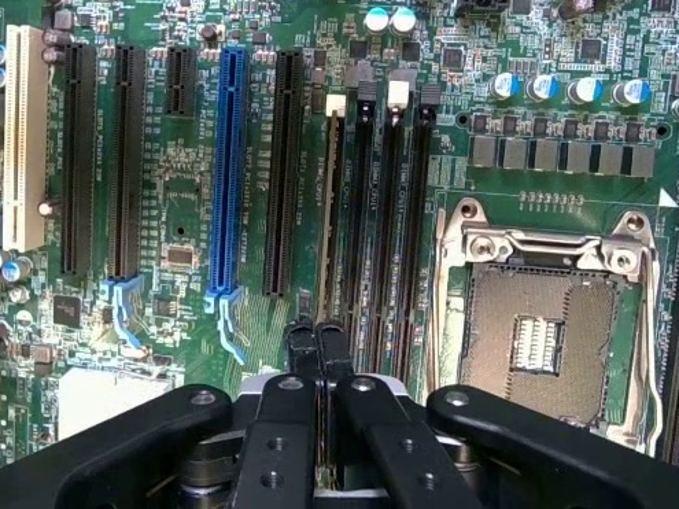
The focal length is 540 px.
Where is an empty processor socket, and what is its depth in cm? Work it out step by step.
Position in the image: (538, 331)
Edge pixels: (468, 335), (607, 351)
Size in the image = √((607 - 468)² + (351 - 335)²) = 140 px
Real size ≈ 4.8 cm
Distance from the camera = focal length · real size / size in the image = 540 · 4.8 / 140 = 18.5 cm
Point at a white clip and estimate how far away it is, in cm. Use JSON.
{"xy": [335, 104], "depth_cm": 18.0}
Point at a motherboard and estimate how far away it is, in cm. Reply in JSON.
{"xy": [174, 207], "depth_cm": 21.4}
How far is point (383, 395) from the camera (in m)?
0.108
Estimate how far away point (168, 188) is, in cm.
21.3
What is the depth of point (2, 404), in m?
0.233
